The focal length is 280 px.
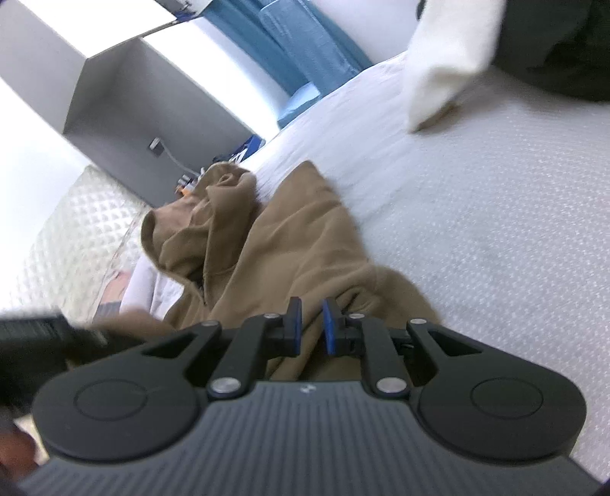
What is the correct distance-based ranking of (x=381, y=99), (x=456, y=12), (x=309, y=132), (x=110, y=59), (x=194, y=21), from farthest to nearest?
(x=194, y=21), (x=110, y=59), (x=309, y=132), (x=381, y=99), (x=456, y=12)

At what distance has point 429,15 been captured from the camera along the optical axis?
8.52 inches

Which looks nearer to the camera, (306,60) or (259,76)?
(306,60)

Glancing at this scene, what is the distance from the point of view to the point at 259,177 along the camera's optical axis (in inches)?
25.02

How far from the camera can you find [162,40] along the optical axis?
1.06m

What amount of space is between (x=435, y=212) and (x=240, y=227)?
0.32m

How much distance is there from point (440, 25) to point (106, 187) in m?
1.34

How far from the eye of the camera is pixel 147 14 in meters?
1.00

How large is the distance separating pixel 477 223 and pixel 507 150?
8.1 cm

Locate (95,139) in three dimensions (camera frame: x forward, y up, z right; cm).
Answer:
(107.3, 47.6, -106.1)

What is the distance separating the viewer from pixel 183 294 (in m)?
0.56

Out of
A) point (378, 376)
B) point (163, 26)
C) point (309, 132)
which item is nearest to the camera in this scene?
point (378, 376)

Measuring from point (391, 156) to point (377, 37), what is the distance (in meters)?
1.86

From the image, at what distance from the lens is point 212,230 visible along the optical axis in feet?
1.41

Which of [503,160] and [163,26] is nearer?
[503,160]

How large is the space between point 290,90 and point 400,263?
76.96 inches

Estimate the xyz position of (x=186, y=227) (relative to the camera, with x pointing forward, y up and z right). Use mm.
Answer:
(472, 13, -214)

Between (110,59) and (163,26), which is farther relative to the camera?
(163,26)

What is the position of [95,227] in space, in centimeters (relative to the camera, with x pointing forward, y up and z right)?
(94.2, 2.9, -87.7)

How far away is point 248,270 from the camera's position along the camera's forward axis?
0.960 feet

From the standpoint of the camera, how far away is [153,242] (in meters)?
0.53

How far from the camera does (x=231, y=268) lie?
45.7 cm
